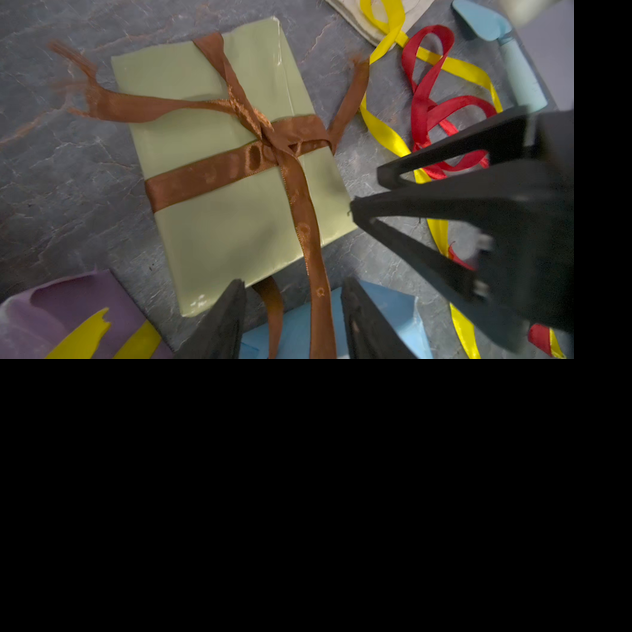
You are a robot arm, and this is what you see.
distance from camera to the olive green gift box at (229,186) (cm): 13.6
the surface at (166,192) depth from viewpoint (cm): 13.0
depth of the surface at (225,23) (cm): 23.1
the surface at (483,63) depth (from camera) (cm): 30.6
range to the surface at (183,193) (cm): 13.1
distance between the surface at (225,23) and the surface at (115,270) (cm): 25.7
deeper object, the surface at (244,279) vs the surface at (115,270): surface at (115,270)
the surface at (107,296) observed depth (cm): 14.5
